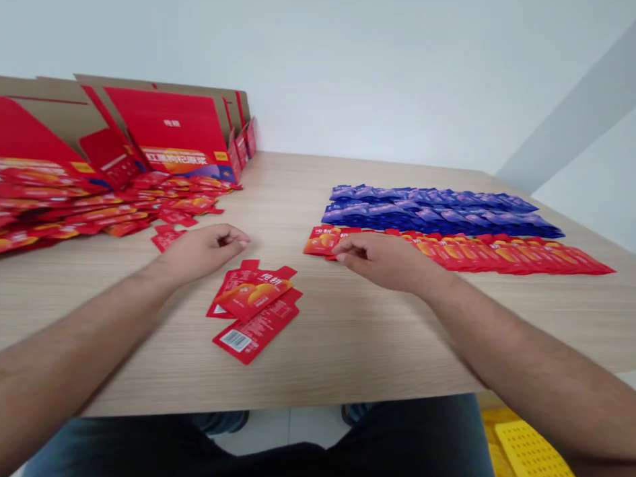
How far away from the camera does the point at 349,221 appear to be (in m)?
0.514

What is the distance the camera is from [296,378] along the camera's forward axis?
24.4cm

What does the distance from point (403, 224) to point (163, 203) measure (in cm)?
57.9

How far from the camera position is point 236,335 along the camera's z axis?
10.86 inches

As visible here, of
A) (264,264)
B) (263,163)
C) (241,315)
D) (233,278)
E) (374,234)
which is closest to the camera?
(374,234)

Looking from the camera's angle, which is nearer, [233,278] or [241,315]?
[241,315]

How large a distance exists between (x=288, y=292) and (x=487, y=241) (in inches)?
19.33

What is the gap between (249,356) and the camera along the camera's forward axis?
0.258 metres

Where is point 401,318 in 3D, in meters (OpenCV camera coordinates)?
(0.128, 0.162, 0.315)

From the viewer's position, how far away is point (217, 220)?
1.661 ft

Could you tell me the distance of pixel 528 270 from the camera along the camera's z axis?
412 millimetres

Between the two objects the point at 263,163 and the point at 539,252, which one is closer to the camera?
the point at 539,252

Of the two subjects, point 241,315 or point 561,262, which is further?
point 561,262

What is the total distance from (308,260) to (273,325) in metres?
0.163

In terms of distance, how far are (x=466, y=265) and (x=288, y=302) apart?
1.180 ft

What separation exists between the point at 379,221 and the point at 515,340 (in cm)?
36.1

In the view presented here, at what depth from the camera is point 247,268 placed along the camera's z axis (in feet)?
1.253

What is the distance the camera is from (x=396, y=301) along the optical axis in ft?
1.119

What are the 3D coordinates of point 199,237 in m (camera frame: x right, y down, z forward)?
(-0.157, -0.002, 0.284)

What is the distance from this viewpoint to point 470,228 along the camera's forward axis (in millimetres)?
476

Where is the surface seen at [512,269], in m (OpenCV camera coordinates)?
(0.392, 0.083, 0.409)

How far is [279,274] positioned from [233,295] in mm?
89

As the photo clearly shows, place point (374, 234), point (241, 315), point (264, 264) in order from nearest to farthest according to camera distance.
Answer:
1. point (374, 234)
2. point (241, 315)
3. point (264, 264)
